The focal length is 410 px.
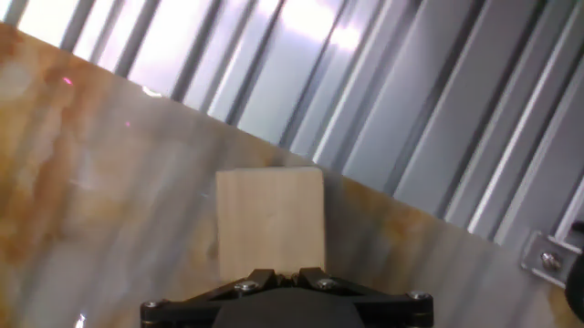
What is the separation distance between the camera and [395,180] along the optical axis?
289mm

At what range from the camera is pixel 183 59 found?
28.1 cm

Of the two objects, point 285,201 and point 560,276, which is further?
point 560,276

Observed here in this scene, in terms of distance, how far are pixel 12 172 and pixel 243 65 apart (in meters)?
0.17

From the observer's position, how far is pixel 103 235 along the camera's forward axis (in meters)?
0.28

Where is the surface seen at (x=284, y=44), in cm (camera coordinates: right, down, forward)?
(-0.7, -8.0, 28.2)

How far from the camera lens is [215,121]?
11.14 inches

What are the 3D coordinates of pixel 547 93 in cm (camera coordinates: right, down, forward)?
(17.6, -4.7, 28.8)

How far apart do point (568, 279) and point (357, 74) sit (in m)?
0.19

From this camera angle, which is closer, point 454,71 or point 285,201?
point 285,201

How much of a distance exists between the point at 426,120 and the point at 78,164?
241 millimetres

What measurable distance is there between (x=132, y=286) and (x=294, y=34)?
207 mm

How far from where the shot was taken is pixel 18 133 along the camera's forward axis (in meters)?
0.28

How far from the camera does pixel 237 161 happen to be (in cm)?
28.5

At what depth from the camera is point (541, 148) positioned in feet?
0.95

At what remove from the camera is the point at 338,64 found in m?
0.28

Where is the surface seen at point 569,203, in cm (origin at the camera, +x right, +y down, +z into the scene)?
(19.4, 3.1, 29.2)

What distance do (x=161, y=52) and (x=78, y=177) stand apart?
0.336ft

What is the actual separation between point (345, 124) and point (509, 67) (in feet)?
0.39

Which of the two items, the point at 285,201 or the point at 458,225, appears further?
the point at 458,225

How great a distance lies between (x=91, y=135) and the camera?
0.28 meters
